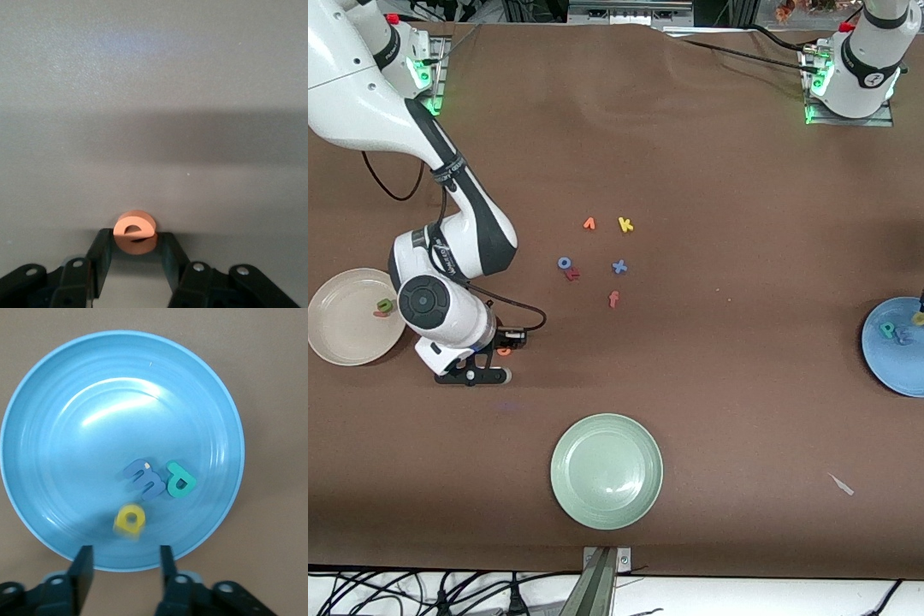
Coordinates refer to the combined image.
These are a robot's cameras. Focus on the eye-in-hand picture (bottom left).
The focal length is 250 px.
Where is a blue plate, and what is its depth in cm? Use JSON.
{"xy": [63, 404], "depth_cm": 20.9}
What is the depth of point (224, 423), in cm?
20.7
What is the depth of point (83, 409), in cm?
21.2
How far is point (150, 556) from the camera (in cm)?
22.5
